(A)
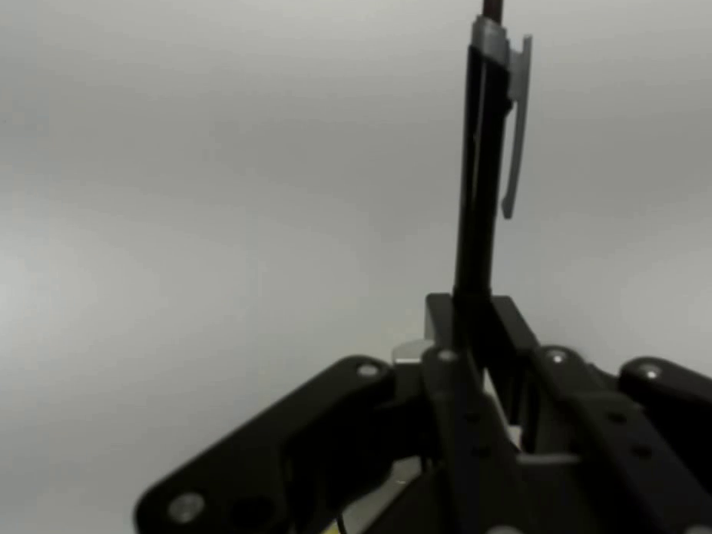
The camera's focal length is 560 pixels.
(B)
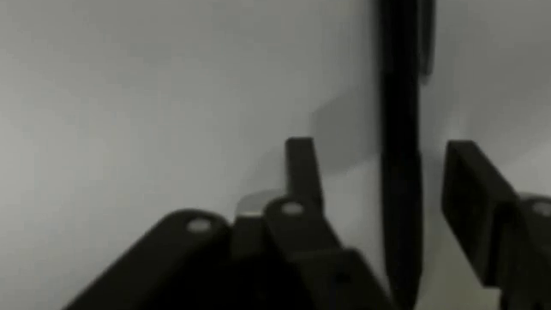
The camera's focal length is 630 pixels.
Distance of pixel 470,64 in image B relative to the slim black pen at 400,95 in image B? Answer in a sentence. As the crow flies, the slim black pen at 400,95 in image B to pixel 470,64 in image B is 0.02 metres.
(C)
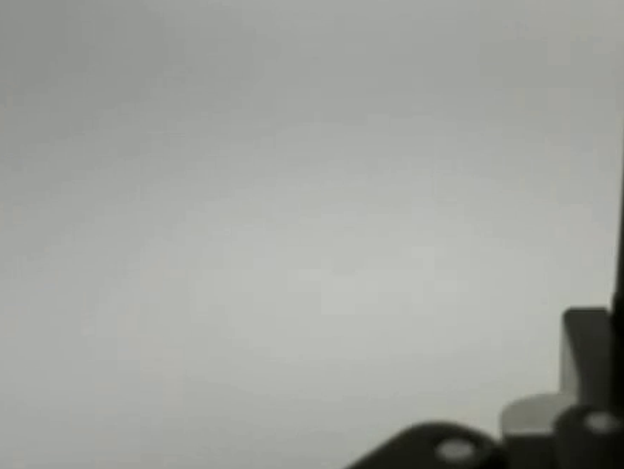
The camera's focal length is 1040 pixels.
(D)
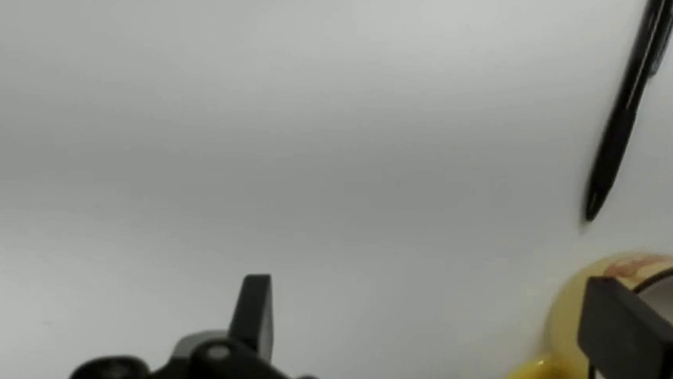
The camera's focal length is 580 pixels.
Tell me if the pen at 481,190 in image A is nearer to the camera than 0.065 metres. Nope.
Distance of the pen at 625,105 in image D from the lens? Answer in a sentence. The pen at 625,105 in image D sits 0.31 metres from the camera.
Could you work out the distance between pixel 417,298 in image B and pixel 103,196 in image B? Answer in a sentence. Between pixel 417,298 in image B and pixel 103,196 in image B, the distance is 0.10 metres.
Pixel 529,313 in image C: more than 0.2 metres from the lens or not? Yep.
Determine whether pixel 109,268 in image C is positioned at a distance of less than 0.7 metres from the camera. Yep.
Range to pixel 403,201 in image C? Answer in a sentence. From the lens, pixel 403,201 in image C is about 0.30 metres away.
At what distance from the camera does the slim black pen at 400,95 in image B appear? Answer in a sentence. From the lens, the slim black pen at 400,95 in image B is about 0.17 metres away.
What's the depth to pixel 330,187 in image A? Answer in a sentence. The range from the camera to pixel 330,187 in image A is 0.32 metres.
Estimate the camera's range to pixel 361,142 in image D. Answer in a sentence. The range from the camera to pixel 361,142 in image D is 0.33 metres.
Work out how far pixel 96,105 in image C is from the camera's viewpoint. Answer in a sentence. Along the camera's viewing axis, pixel 96,105 in image C is 0.32 metres out.
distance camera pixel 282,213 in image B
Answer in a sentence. The camera is separated from pixel 282,213 in image B by 0.13 metres.
